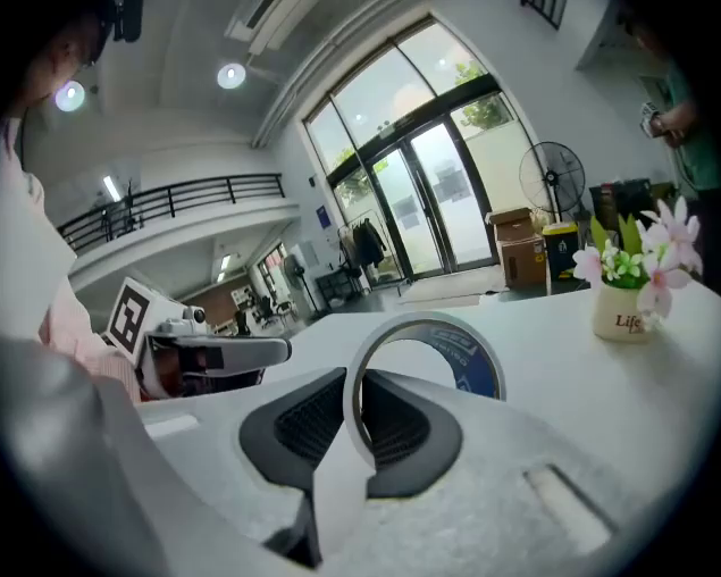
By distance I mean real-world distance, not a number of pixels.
- the spot at pixel (375, 258) to the spot at pixel (273, 318) straight line: 438 cm.
- distance from camera to the spot at pixel (411, 291): 279 cm.
- true distance the spot at pixel (307, 232) to the spot at pixel (453, 261): 323 cm.
- true distance the spot at pixel (411, 291) to the spot at pixel (506, 257): 151 cm.
- the spot at pixel (375, 258) depth: 279 cm.
